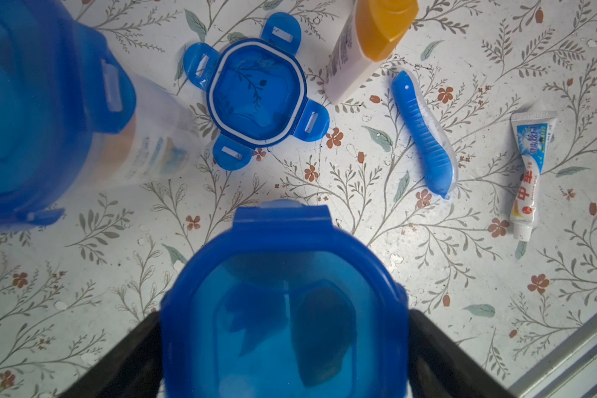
| Up/down (gripper camera) from the tool axis to the blue lid at pixel (x=29, y=108) | up |
| Up/down (gripper camera) from the tool axis to the small toothpaste tube at pixel (x=534, y=123) | up |
| Up/down (gripper camera) from the tool axis to the blue toothbrush | up |
| side offset from the fingertips to the blue toothbrush (inches) | right by 4.8 |
| the blue lid at pixel (x=29, y=108) side-to-side offset from the fingertips (inches) | left by 3.3 |
| the small toothpaste tube at pixel (x=534, y=123) lateral offset from jaws (inches) | right by 8.3 |
| gripper advance to level with the small toothpaste tube at pixel (x=534, y=123) (inches) | 6.0 |
